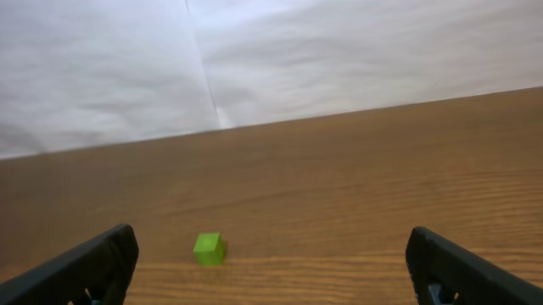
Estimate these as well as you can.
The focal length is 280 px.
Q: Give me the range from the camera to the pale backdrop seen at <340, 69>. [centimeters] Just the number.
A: 58.0
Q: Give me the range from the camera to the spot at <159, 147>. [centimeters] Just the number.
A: 65.7
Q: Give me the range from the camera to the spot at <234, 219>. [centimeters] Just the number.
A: 39.1
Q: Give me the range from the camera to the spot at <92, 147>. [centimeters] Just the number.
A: 75.5
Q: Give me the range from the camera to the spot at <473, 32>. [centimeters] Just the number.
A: 52.1
